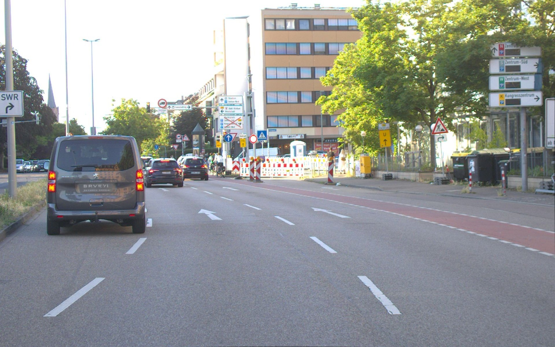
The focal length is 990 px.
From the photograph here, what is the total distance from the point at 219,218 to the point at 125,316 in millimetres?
13938

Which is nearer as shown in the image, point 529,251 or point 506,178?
point 529,251

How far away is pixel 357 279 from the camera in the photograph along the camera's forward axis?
11946mm

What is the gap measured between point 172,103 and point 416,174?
3094cm

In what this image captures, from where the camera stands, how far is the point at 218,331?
27.8 feet

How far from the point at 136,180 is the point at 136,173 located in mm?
125

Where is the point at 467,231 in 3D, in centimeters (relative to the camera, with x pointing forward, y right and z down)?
(1924, 372, 118)

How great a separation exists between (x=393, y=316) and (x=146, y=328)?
2.27 metres

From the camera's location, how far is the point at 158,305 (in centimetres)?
1004

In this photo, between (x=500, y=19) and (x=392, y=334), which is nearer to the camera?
(x=392, y=334)

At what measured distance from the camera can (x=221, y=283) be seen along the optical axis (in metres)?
11.6

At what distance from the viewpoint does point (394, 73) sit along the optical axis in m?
48.3

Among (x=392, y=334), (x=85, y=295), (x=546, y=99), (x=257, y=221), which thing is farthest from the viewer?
(x=546, y=99)

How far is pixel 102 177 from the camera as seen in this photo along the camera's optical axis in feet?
58.7

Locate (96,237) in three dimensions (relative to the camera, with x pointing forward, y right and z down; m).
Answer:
(17.83, -3.22, 1.21)

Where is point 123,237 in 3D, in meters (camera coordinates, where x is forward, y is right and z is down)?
(17.91, -2.75, 1.21)

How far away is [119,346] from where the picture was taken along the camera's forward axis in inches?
311

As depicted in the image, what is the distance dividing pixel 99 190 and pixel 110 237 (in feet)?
2.84

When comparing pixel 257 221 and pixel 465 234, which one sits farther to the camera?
pixel 257 221

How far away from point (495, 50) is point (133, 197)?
1925 centimetres

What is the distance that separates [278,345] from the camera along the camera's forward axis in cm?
785

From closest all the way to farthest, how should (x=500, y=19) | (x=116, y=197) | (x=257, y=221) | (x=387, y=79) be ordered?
(x=116, y=197) → (x=257, y=221) → (x=500, y=19) → (x=387, y=79)

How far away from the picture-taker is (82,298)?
411 inches
